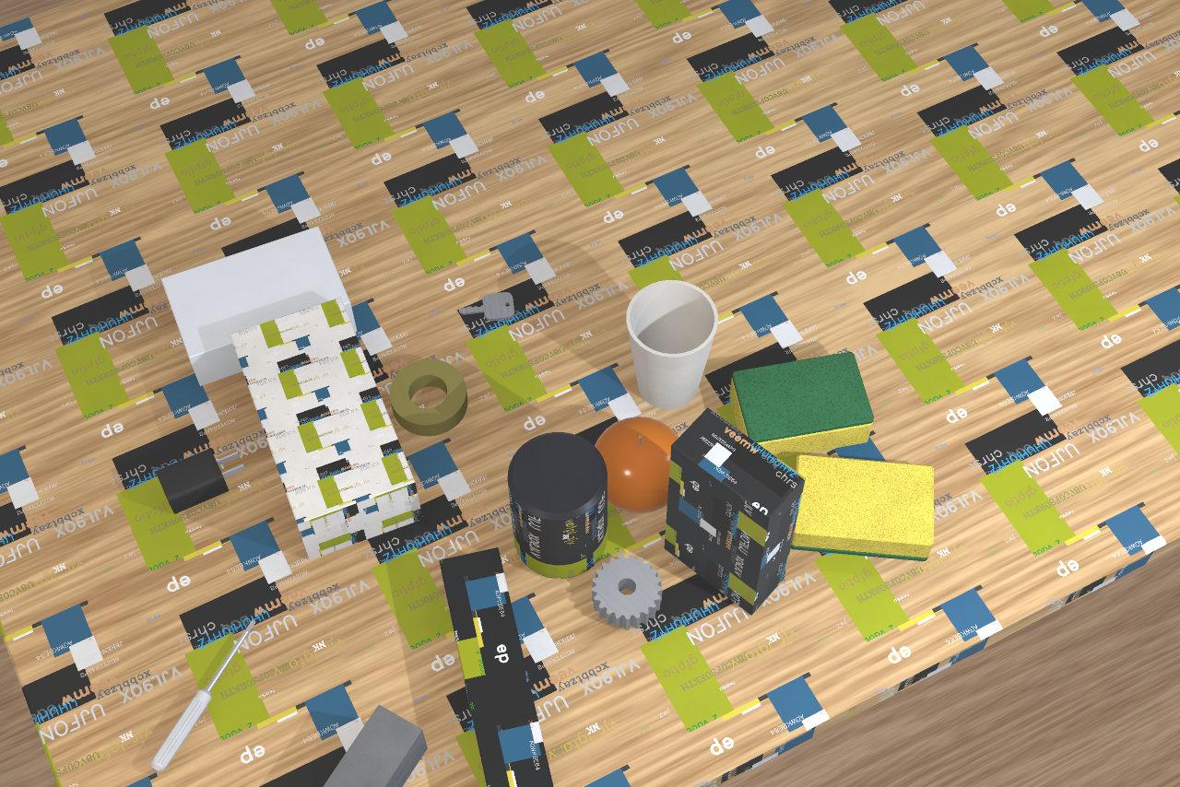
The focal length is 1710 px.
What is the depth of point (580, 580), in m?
1.340
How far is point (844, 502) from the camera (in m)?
1.337
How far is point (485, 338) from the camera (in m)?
1.455
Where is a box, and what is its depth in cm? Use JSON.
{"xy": [249, 296], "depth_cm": 142.3}
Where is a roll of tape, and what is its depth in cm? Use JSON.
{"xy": [432, 416], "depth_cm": 139.5}
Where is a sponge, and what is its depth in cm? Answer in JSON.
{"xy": [865, 508], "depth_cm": 133.5}
